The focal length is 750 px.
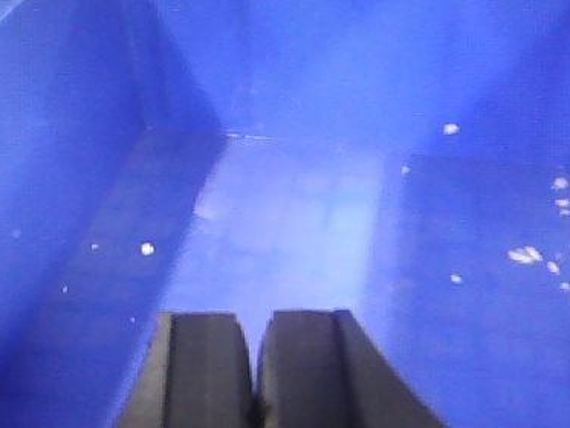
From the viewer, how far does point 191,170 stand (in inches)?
21.26

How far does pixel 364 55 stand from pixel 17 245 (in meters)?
0.252

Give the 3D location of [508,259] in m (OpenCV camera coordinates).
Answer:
(0.135, 0.027, 0.470)

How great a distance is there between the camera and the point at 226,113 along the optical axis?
0.557m

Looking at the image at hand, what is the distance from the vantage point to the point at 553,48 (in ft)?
1.570

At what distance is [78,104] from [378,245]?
0.679 ft

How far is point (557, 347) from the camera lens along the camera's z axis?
423 mm

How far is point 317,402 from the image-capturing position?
0.094 metres

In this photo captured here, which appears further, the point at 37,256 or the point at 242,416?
the point at 37,256

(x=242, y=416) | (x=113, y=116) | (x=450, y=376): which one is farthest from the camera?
(x=113, y=116)

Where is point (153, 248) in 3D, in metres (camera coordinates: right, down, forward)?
(-0.084, 0.022, 0.482)

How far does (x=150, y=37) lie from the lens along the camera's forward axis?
0.527 metres

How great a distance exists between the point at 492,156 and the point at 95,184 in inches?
10.79

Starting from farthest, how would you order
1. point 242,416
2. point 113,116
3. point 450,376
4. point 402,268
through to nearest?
point 113,116 → point 402,268 → point 450,376 → point 242,416

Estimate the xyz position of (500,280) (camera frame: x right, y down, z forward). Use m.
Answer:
(0.126, 0.039, 0.458)

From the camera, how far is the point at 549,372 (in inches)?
16.20

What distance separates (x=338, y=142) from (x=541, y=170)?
14.0cm

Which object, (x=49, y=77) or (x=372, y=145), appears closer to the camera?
(x=49, y=77)

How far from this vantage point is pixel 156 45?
530mm

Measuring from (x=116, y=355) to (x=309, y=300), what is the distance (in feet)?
0.372

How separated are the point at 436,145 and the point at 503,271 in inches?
4.50

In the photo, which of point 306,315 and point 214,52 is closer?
point 306,315

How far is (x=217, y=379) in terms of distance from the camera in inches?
3.87
